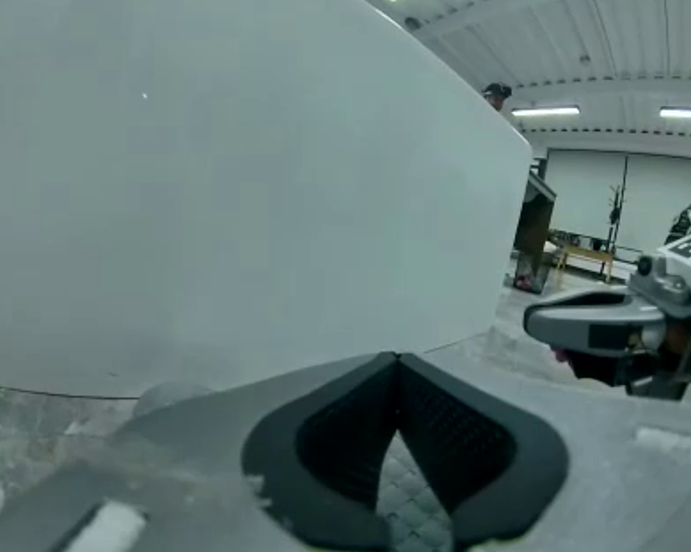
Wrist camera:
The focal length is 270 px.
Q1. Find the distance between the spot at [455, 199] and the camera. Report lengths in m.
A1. Approx. 0.48 m

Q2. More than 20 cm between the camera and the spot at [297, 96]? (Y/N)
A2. Y

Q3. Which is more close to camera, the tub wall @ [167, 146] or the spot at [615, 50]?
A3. The tub wall @ [167, 146]

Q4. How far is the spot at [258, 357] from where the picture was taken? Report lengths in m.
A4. Approx. 0.37 m

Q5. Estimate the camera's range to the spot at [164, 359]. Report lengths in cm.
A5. Approx. 29 cm

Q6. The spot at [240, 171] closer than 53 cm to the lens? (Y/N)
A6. Y

